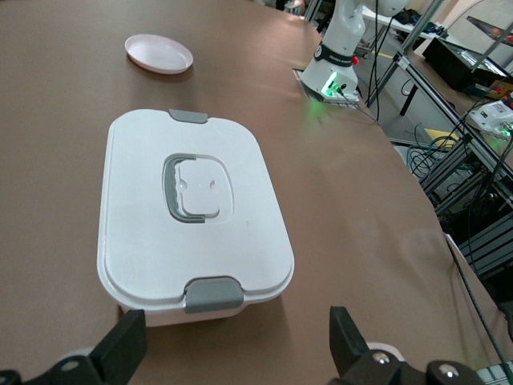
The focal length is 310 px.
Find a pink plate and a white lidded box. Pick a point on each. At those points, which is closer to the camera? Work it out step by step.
Pink plate: pixel (158, 53), depth ≈ 90.1 cm
White lidded box: pixel (191, 216), depth ≈ 41.8 cm
Depths: 41.8 < 90.1
Closer to the camera: white lidded box
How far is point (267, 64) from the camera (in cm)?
111.9
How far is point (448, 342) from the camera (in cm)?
59.9
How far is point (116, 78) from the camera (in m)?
0.778
